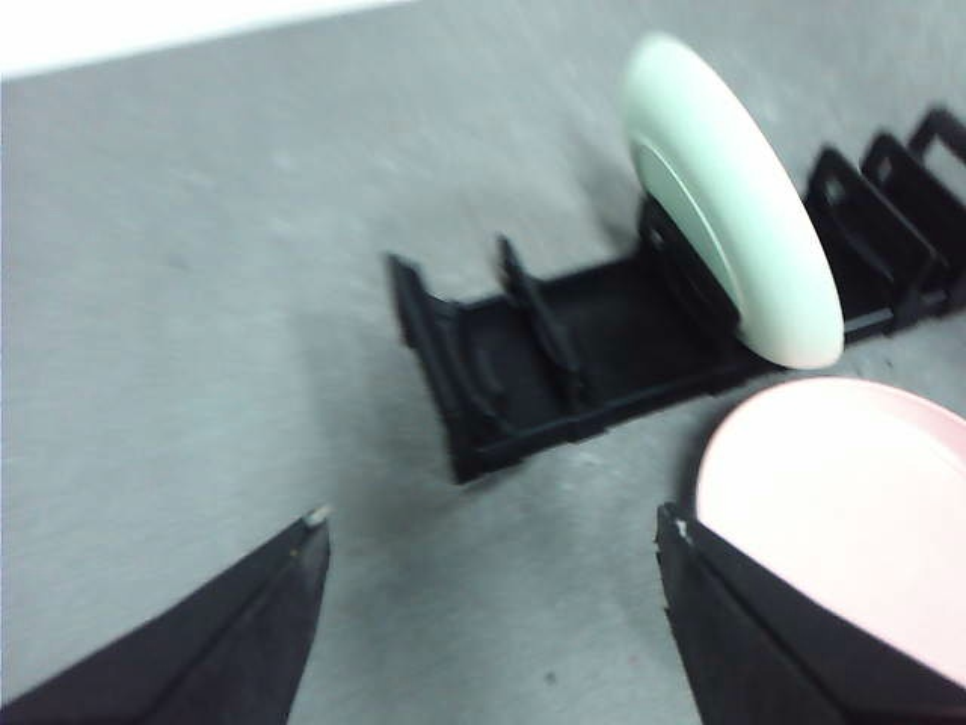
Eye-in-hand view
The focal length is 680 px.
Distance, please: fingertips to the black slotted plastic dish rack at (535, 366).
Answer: Around 32.2 centimetres.
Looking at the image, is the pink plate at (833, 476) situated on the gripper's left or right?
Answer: Right.
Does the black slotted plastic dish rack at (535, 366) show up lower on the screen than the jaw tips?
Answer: No.
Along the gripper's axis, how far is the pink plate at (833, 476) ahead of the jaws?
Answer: Around 24.7 centimetres.
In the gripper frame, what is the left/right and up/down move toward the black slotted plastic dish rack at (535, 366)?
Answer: 2.5 centimetres right / 8.6 centimetres down.
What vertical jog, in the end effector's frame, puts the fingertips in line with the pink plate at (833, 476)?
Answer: 13.1 centimetres down.
